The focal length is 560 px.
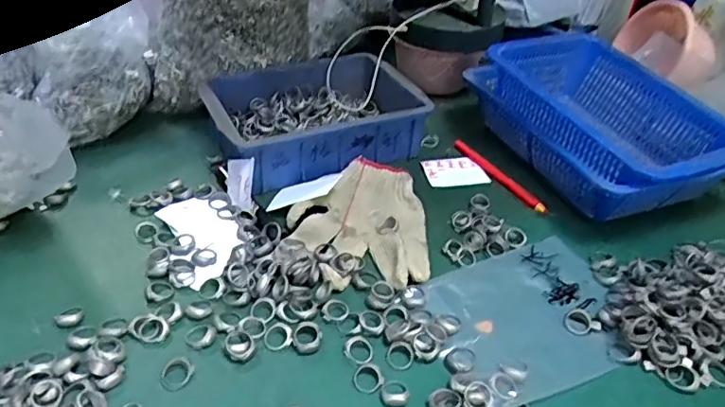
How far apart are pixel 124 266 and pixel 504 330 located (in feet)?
1.152

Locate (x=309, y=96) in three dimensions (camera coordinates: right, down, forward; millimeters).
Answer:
(-72, -145, 763)

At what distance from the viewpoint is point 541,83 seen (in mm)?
644

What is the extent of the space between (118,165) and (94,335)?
0.276 metres

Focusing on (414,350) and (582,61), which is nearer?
(414,350)

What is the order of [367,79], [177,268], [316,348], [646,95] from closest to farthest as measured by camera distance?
[316,348] < [177,268] < [646,95] < [367,79]

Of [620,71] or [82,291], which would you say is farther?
[620,71]

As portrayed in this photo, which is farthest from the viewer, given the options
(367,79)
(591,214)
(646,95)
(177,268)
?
(367,79)

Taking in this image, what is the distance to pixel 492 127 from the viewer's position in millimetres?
756

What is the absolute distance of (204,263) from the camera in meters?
0.537

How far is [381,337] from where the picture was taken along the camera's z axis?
47.1 centimetres

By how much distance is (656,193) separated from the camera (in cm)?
59.4

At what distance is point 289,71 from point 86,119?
0.857ft

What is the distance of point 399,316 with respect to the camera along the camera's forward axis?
489 millimetres

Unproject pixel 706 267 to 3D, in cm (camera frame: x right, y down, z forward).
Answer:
(31.3, 5.8, 51.3)

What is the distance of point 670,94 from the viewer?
65.0 centimetres

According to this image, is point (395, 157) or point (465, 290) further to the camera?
point (395, 157)

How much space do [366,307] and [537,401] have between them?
16.0cm

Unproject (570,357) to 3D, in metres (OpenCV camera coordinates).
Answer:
(0.172, 0.127, 0.468)

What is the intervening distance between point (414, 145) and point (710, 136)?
1.183 ft

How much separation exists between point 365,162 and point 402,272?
0.632ft

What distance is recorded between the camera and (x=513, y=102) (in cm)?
68.5

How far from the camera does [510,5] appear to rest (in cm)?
96.4
